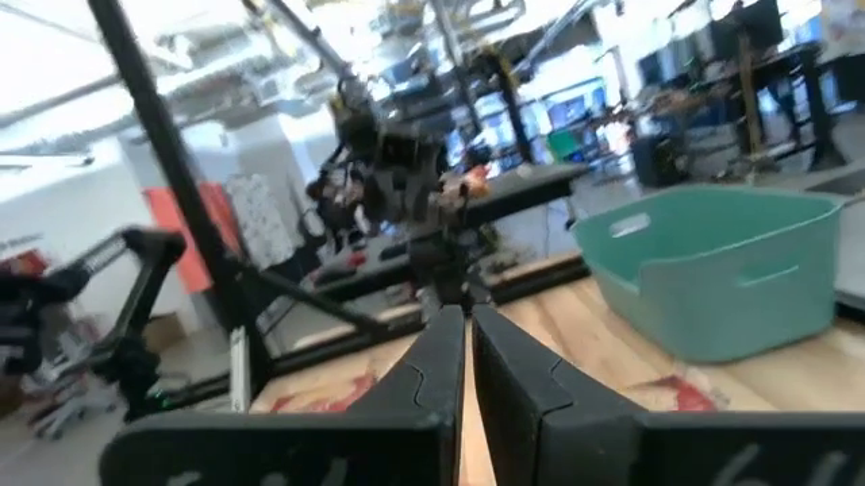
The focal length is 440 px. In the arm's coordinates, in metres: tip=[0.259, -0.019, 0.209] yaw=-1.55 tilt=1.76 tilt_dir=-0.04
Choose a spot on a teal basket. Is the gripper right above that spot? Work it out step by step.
Teal basket: pixel (710, 257)
Spot straight below the gripper: below the picture
Offset right in the picture ≈ 0.212 m
Offset up in the picture ≈ 0.265 m
Picture right, in the arm's axes = (cos(yaw), sin(yaw)) = (cos(-1.55), sin(-1.55)) = (0.021, -1.000)
Picture up, in the arm's axes = (-sin(yaw), cos(yaw)) = (1.000, 0.021)
Move = offset right × picture right + offset up × picture up = 0.212 × (0.021, -1.000) + 0.265 × (1.000, 0.021) = (0.269, -0.206) m
Goal = tip + move = (0.259, -0.019) + (0.269, -0.206) = (0.528, -0.225) m
Length of the move = √(0.269² + (-0.206)²) = 0.339 m
Lined up (within 0.02 m)? 0.339 ≥ 0.02, so no
